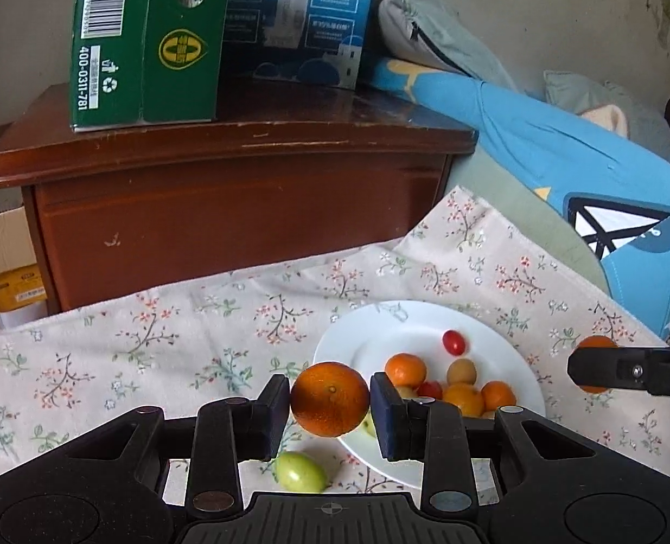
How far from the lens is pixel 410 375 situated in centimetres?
30.3

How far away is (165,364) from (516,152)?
0.409m

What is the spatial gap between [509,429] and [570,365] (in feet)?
0.351

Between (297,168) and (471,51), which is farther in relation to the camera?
(471,51)

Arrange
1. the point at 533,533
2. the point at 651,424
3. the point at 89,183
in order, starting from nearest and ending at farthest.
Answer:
the point at 533,533
the point at 89,183
the point at 651,424

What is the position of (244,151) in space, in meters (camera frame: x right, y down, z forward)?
(-0.073, -0.098, 0.313)

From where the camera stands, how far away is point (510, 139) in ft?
1.329

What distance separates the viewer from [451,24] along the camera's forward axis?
48.1 cm

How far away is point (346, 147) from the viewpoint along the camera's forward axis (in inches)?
14.26

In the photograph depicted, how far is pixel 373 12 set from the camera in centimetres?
52.3

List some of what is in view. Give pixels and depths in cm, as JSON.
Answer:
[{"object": "floral cloth", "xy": [114, 345], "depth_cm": 30.5}, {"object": "blue cushion", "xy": [603, 171], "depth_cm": 31.9}, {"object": "green carton", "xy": [142, 20], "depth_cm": 21.9}, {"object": "green fruit", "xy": [301, 471], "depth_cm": 22.7}, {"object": "wooden cabinet", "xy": [223, 214], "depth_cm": 35.6}, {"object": "brownish round fruit", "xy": [461, 372], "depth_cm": 31.7}]

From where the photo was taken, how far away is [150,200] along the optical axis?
1.015ft

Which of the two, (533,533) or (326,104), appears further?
(326,104)

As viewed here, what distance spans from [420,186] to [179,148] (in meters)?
0.285

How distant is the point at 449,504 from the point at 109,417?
0.276 metres

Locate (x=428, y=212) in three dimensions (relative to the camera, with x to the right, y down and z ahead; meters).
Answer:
(0.119, -0.075, 0.501)

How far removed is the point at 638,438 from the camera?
0.963 feet

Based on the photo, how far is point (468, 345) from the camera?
37.4cm
